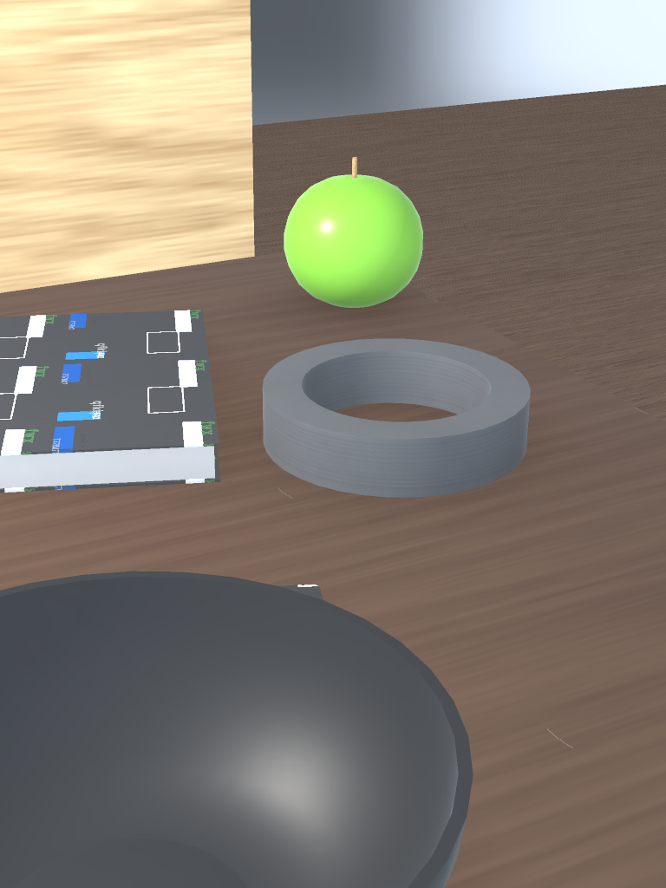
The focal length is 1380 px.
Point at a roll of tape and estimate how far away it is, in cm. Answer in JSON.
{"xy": [395, 446], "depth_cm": 50.6}
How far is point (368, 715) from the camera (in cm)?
33.3
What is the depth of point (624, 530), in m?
0.492
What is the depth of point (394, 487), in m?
0.513
